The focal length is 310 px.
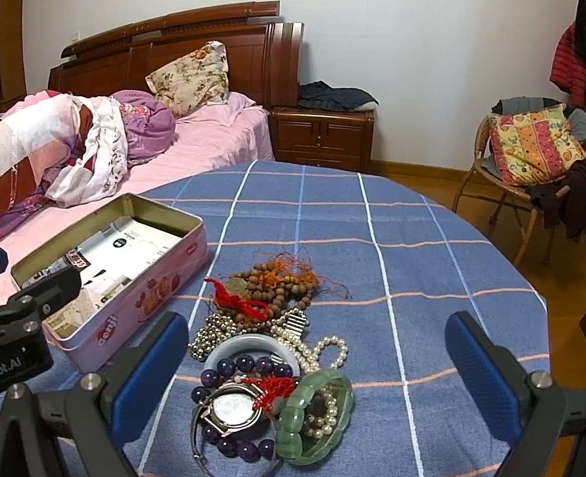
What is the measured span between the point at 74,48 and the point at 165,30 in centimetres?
87.8

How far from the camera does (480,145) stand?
1123 millimetres

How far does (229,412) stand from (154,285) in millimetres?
143

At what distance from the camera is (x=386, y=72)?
1.59 meters

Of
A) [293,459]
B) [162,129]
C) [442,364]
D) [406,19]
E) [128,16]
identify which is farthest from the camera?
[128,16]

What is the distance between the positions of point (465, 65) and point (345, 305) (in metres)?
1.88

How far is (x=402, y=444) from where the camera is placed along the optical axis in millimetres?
170

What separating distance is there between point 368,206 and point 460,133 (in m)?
1.71

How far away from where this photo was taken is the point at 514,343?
0.711 feet

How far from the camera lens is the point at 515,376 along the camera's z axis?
0.06 metres

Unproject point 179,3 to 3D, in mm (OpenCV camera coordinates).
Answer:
(-756, -1472, 1477)

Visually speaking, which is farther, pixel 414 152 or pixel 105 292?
pixel 414 152

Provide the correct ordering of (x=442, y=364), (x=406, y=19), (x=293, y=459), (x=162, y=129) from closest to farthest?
1. (x=293, y=459)
2. (x=442, y=364)
3. (x=162, y=129)
4. (x=406, y=19)

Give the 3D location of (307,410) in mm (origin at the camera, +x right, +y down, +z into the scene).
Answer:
(8, 115, 188)

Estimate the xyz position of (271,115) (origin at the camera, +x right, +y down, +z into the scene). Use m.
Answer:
(-0.116, -0.616, 1.492)

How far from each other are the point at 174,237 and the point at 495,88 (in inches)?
79.56

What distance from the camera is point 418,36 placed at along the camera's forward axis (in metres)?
1.43

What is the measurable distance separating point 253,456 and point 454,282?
9.94 inches

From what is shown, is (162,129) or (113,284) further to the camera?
(162,129)

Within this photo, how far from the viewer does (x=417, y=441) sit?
0.17 meters

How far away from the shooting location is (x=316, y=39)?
1547 millimetres

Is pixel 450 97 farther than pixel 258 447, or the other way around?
pixel 450 97

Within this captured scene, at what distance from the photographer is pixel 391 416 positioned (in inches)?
7.48
